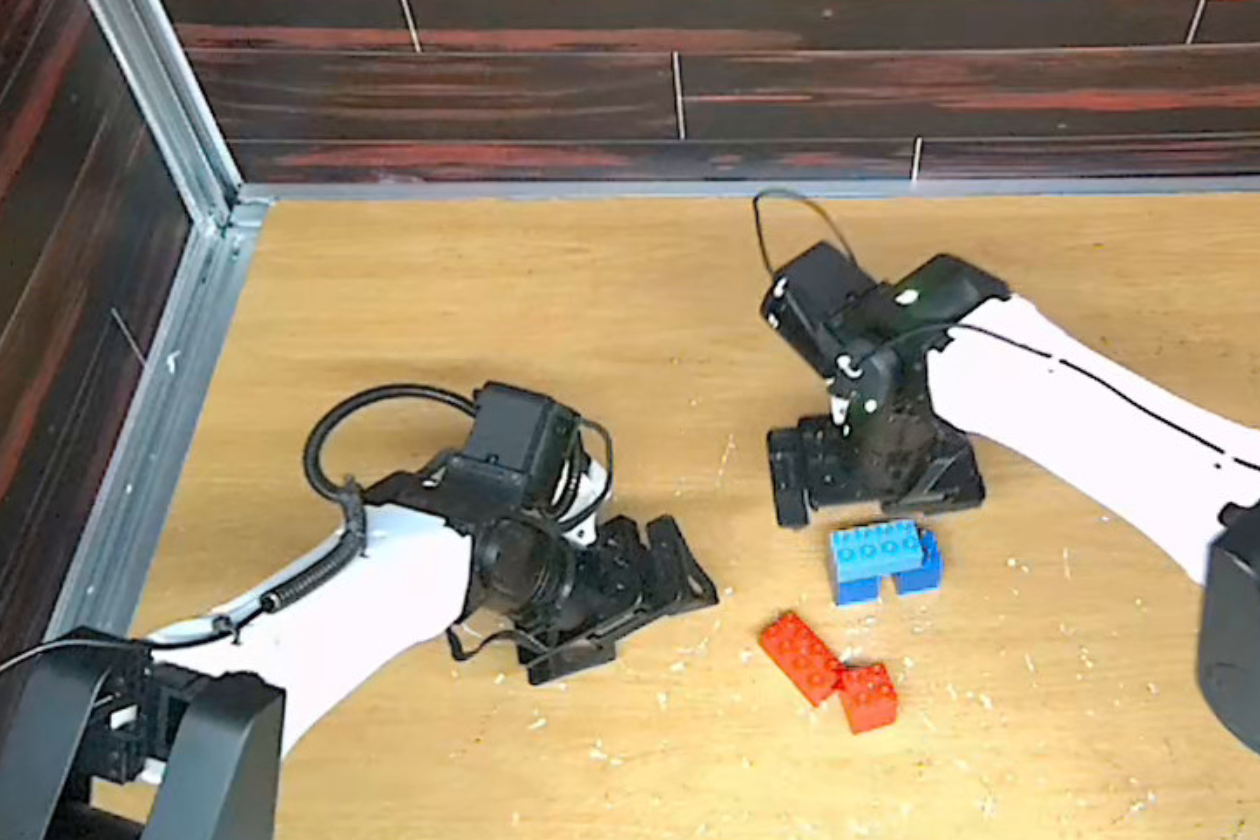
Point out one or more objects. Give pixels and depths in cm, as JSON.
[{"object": "red 2x2 brick", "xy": [872, 697], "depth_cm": 87.4}, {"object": "red 2x4 brick", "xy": [807, 664], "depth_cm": 91.0}]
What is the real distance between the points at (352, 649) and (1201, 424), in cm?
39.4
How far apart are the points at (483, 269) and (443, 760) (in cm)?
45.1
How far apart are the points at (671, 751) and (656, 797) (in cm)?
3.2
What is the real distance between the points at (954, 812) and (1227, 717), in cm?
32.6
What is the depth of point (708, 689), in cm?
91.9
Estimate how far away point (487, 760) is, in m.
0.890
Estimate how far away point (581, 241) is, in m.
1.185
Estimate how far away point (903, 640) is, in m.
0.942
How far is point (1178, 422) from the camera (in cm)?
58.7
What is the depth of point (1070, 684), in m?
0.918
